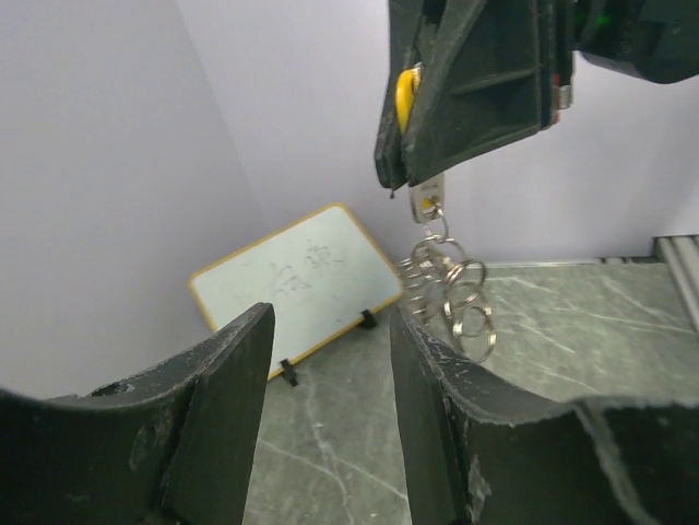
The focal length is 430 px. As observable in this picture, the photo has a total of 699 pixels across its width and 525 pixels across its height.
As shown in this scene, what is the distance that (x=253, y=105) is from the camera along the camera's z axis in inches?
30.14

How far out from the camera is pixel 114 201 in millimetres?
605

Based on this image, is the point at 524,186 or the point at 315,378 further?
the point at 524,186

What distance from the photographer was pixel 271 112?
76.3cm

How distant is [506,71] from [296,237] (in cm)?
58.4

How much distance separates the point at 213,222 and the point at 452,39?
0.703 metres

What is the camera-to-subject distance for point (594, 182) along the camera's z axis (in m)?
0.660

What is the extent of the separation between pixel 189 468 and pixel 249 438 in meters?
0.038

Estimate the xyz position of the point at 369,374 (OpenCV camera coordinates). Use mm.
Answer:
(30, 155, 610)

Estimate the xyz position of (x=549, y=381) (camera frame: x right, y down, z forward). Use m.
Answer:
(0.249, 0.143, 0.525)

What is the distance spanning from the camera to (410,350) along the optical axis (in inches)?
4.24

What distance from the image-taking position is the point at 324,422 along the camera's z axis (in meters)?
0.562

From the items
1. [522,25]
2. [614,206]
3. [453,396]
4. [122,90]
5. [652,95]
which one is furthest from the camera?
[614,206]

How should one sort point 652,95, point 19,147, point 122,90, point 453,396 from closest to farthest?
1. point 453,396
2. point 19,147
3. point 652,95
4. point 122,90

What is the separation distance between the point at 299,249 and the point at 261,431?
292 millimetres

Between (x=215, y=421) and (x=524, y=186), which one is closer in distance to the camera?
(x=215, y=421)

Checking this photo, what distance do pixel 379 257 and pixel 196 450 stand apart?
658 millimetres

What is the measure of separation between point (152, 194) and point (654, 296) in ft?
2.465

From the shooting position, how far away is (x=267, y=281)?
0.692 m

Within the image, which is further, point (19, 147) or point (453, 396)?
point (19, 147)

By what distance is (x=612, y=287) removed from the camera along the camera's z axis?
623mm

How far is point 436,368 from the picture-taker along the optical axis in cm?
9.1

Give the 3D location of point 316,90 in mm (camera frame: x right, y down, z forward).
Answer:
(-54, -293, 714)
